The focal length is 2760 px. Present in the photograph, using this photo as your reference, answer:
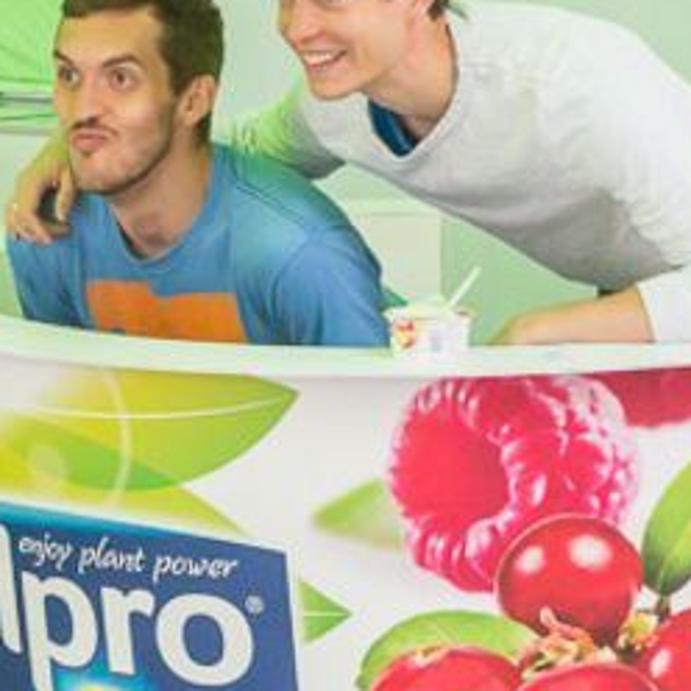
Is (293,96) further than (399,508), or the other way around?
(293,96)

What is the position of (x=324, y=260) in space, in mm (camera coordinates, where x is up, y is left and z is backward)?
(73, 18, -2363)

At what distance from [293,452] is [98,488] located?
0.17 meters

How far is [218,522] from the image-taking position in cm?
207

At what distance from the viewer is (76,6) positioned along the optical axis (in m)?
2.37

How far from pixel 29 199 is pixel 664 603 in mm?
736

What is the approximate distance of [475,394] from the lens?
6.63 ft

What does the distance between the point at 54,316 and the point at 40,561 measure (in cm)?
39

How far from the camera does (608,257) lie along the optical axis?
2.45 meters

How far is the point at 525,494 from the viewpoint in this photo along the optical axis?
2.03m

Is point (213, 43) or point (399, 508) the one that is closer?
point (399, 508)

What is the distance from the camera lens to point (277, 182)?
2431 millimetres

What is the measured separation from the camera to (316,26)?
227 centimetres

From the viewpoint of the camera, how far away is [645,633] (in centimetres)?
210

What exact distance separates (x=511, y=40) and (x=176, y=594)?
1.83 ft

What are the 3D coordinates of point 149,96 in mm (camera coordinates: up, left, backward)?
(213, 168, -2355)

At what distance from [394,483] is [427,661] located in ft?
0.47

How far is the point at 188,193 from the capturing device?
2.39 metres

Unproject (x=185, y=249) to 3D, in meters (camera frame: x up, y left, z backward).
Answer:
(0.08, 0.14, -2.38)

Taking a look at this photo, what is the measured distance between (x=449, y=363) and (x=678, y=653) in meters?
0.32

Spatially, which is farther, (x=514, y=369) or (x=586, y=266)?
(x=586, y=266)
